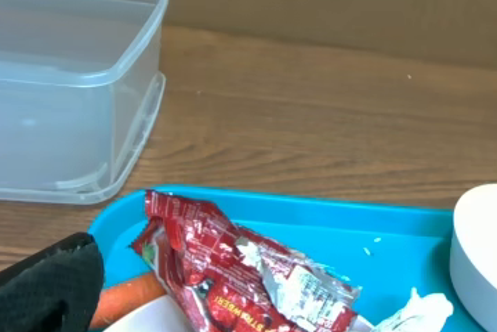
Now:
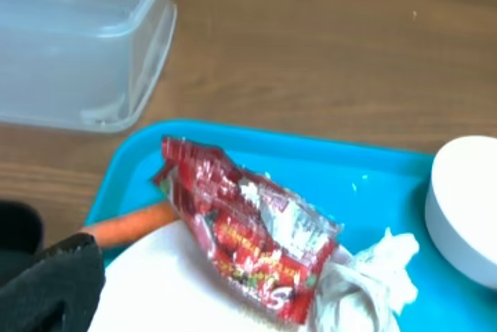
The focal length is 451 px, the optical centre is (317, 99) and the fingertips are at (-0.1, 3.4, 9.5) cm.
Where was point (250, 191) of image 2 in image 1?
[249, 252]
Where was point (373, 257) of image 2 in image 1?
[401, 324]
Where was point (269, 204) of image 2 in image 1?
[272, 268]
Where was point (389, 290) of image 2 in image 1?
out of view
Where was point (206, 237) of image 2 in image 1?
[198, 312]
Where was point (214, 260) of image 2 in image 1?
out of view
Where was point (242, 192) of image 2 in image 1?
[240, 255]
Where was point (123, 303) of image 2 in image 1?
out of view
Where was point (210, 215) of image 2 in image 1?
[202, 286]
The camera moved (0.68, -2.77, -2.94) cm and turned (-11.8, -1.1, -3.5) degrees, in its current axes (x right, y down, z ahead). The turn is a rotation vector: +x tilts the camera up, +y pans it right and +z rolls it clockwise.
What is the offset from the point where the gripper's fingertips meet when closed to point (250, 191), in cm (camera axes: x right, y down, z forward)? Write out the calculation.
In image 1: (249, 252)
Lens distortion: small
With the camera's turn undone = (249, 252) rotated by (11.8, 1.1, 3.5) degrees = (255, 150)
Shift in y = 150 - 191 = -41 px
Pixels from centre = 150 - 99 = 51 px
Depth = (focal length * move down - pixels from centre * move ahead) / shift = (451 * (-2.77) - 51 * (-2.94)) / (-41) = (-1249.27 - (-149.94)) / (-41) = -1099.33 / (-41) = 26.8 cm
Right of the camera = (x - centre x) * depth / focal length = (250 - 317) * 26.8 / 451 = -4.0 cm
Down from the camera = (y - centre y) * depth / focal length = (191 - 99) * 26.8 / 451 = 5.5 cm
Offset = (right, down, depth) - fingertips = (-4.0, 5.5, 26.8) - (-0.1, 3.4, 9.5) = (-3.9, 2.1, 17.3) cm
Is that point where the fingertips would close? no
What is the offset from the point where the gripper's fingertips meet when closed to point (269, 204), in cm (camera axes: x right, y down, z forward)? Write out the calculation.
In image 1: (272, 268)
Lens distortion: small
With the camera's turn undone = (272, 268) rotated by (11.8, 1.1, 3.5) degrees = (276, 166)
Shift in y = 166 - 204 = -38 px
Pixels from centre = 166 - 99 = 67 px
Depth = (focal length * move down - pixels from centre * move ahead) / shift = (451 * (-2.77) - 67 * (-2.94)) / (-38) = (-1249.27 - (-196.98)) / (-38) = -1052.29 / (-38) = 27.7 cm
Right of the camera = (x - centre x) * depth / focal length = (269 - 317) * 27.7 / 451 = -2.9 cm
Down from the camera = (y - centre y) * depth / focal length = (204 - 99) * 27.7 / 451 = 6.4 cm
Offset = (right, down, depth) - fingertips = (-2.9, 6.4, 27.7) - (-0.1, 3.4, 9.5) = (-2.8, 3.0, 18.2) cm
Is that point where the fingertips would close? no
